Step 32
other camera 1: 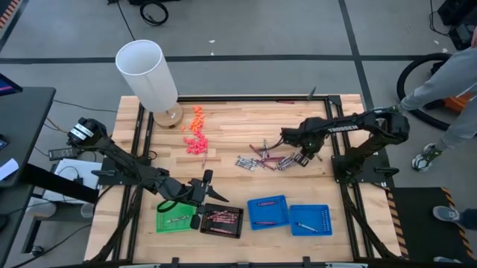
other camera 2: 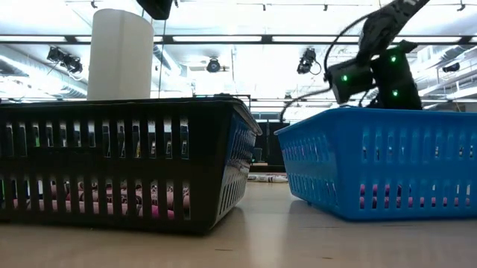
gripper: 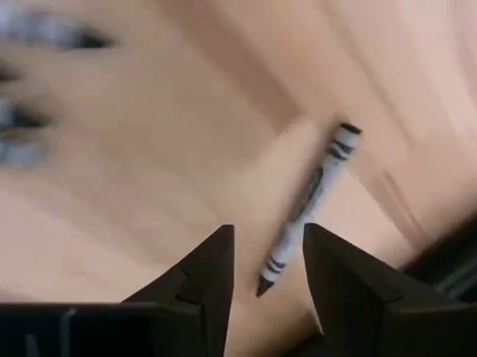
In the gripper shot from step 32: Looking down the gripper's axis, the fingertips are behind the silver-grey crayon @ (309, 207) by 34 mm.
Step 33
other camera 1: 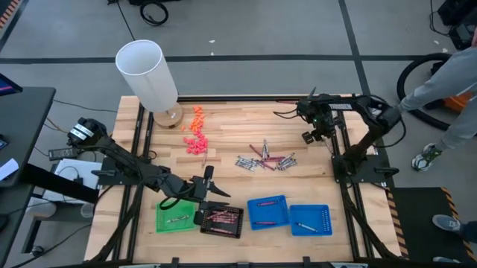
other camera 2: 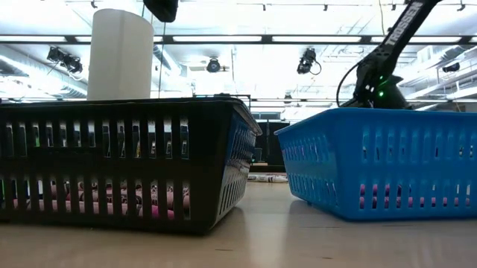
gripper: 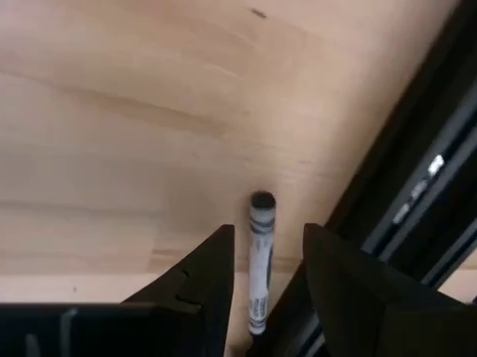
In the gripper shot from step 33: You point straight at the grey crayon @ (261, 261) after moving 4 mm left and 15 mm down.
